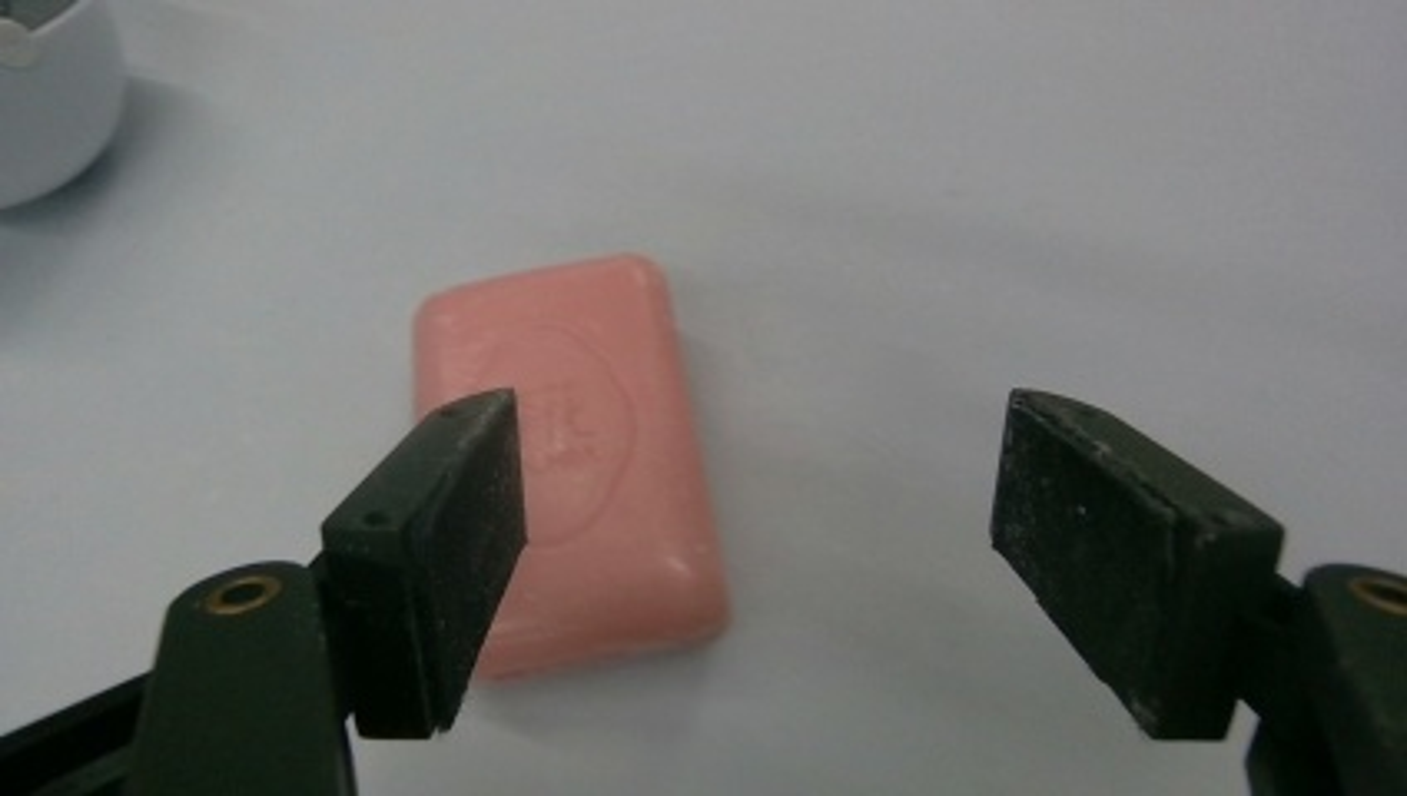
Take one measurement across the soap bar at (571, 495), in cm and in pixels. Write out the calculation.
Actual size ≈ 7.5 cm
Endpoints: (526, 272), (604, 659)
Size in pixels = √((604 - 526)² + (659 - 272)²) = 395 px
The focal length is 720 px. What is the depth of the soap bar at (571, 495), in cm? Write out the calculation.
Distance = focal length × actual size / size in pixels = 720 × 7.5 / 395 = 13.7 cm
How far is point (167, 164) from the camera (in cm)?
20.7
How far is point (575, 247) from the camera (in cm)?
17.9
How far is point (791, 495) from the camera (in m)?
0.146
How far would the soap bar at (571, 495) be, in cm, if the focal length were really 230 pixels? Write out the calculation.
Distance = focal length × actual size / size in pixels = 230 × 7.5 / 395 = 4.4 cm
